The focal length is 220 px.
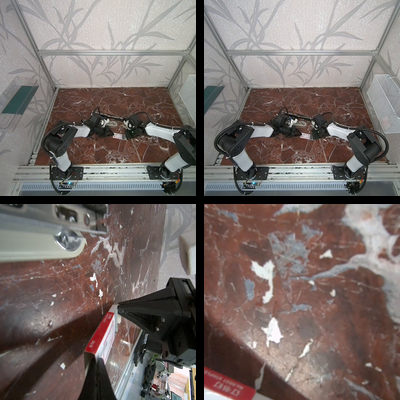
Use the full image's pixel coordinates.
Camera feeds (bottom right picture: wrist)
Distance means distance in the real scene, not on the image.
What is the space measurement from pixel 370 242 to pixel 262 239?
0.044 m

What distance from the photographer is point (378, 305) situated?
0.262 ft

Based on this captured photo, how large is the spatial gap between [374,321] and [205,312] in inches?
3.09

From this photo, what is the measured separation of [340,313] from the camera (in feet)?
0.280

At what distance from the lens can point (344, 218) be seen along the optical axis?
8.2cm

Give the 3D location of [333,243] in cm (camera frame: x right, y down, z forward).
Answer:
(1.2, -2.0, 8.4)

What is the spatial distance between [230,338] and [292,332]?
1.26 inches

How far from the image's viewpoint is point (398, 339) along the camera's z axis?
78 mm

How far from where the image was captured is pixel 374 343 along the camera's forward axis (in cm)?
8.1

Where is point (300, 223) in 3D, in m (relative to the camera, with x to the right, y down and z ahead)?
(0.000, -0.028, 0.088)

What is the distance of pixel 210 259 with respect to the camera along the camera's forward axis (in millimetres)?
104

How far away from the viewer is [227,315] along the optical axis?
0.342 feet

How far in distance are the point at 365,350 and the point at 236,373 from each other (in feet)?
0.206

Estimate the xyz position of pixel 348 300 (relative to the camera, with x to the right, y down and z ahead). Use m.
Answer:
(0.018, 0.000, 0.084)

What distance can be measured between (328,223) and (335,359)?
50mm

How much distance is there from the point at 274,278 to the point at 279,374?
4.0 centimetres

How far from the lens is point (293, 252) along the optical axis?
0.090 metres

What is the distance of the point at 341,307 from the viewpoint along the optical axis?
0.278 ft
